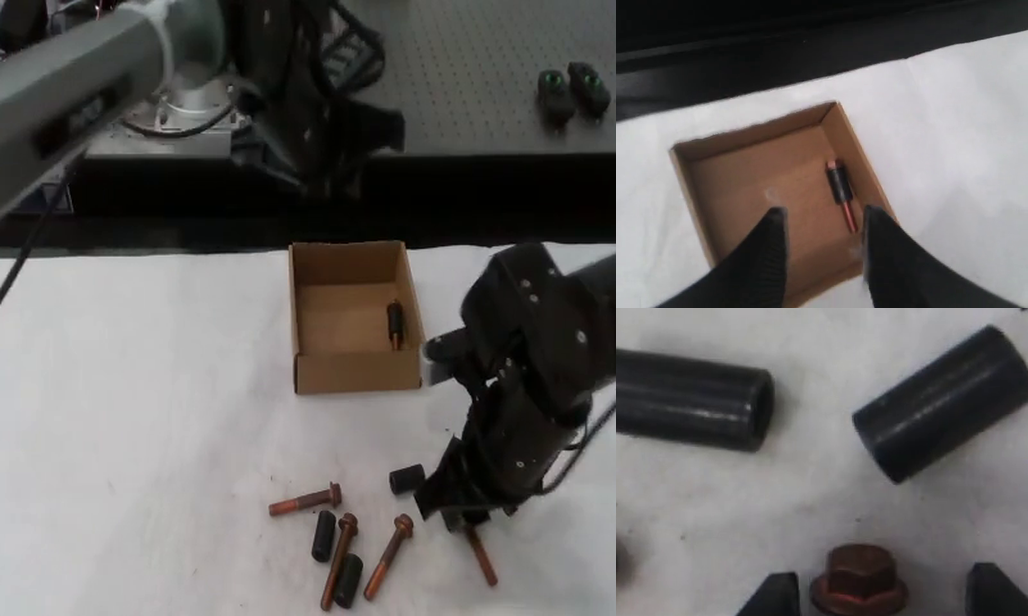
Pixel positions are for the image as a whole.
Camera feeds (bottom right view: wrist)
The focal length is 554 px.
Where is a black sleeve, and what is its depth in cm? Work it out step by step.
Position in the image: (948, 404)
Endpoints: (870, 452), (1021, 355)
Size in pixels = sqrt((1021 - 870)**2 + (452 - 355)**2) = 179 px
True size ~ 3.5 cm
Depth = focal length * true size / size in pixels = 554 * 3.5 / 179 = 10.8 cm
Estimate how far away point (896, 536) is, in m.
0.125
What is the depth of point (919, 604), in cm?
12.6
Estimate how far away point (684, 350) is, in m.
0.123
